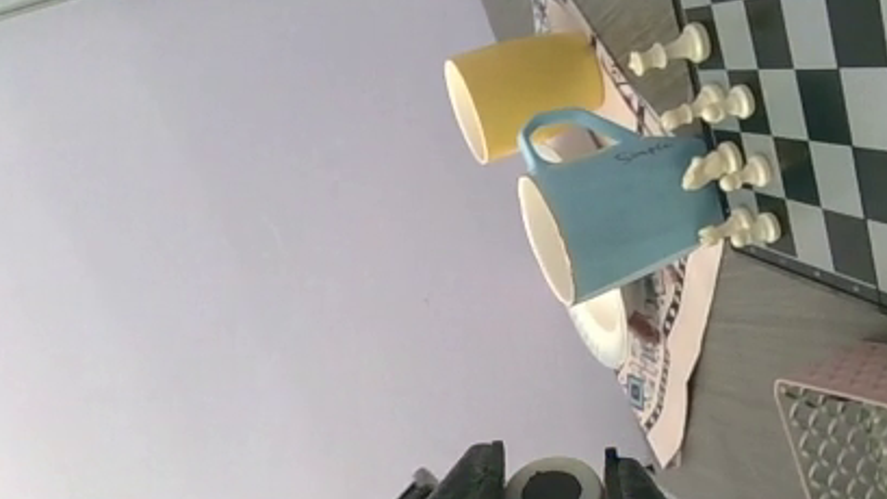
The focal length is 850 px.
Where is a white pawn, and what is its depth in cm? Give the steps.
Pixel: (690, 44)
Opposite edges: (636, 72), (707, 37)
Apparent size = √((707 - 636)² + (72 - 37)²) = 79 px
Physical size ≈ 4.0 cm
Depth = focal length · physical size / apparent size = 850 · 4.0 / 79 = 43.0 cm
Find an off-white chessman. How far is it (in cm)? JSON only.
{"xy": [744, 228], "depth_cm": 45.4}
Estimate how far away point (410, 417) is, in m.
0.980
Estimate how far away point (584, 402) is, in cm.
102.4
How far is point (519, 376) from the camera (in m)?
1.003
